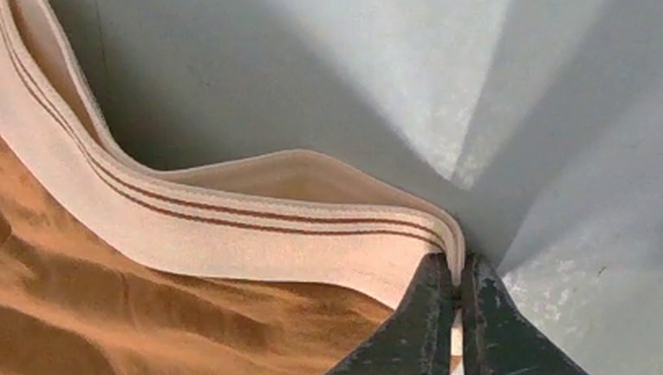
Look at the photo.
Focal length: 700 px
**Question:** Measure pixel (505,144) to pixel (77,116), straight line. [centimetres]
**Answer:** 9.5

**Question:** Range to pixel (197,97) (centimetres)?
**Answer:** 16.4

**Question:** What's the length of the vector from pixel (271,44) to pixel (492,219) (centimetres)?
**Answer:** 5.6

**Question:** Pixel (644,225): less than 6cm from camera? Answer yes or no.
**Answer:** no

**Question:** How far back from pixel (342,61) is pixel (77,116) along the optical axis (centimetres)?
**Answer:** 3.0

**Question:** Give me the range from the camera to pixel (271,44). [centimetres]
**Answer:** 14.3

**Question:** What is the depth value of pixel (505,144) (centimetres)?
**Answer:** 12.6

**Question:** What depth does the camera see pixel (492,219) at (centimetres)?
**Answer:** 13.8

